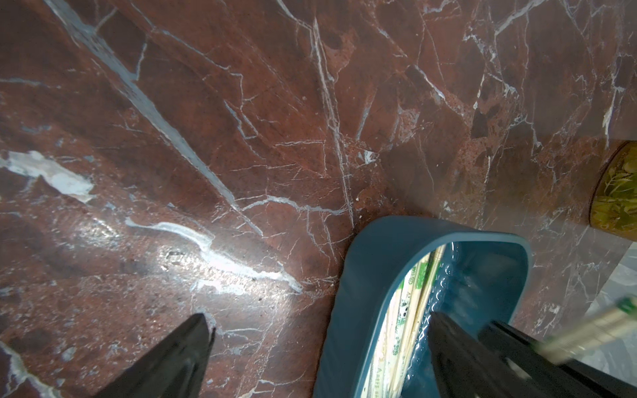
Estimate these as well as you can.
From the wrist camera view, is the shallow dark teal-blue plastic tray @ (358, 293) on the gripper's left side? no
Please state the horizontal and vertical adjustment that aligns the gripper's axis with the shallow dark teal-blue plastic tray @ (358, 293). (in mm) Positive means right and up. [29, -41]
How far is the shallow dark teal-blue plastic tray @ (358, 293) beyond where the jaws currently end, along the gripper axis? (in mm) 51
